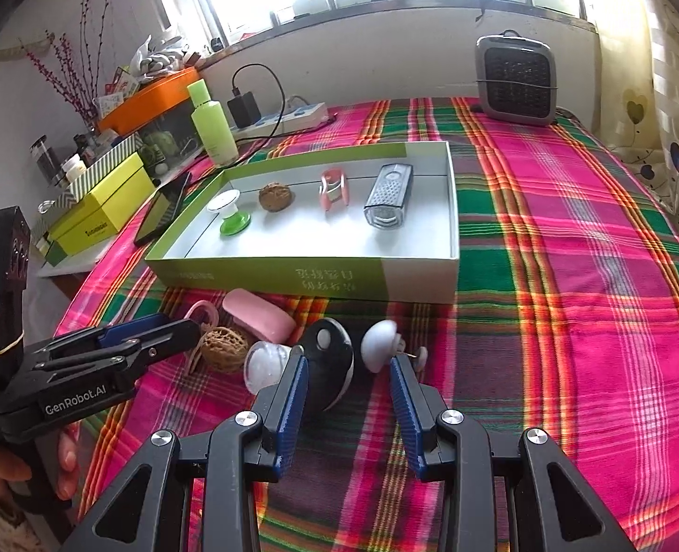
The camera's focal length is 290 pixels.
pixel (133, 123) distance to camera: 46.4 cm
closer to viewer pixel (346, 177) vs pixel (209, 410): Pixel (209, 410)
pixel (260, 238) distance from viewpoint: 24.1 cm
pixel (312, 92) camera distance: 56.4 cm
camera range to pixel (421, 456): 6.6 cm
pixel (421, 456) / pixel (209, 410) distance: 12.9 cm
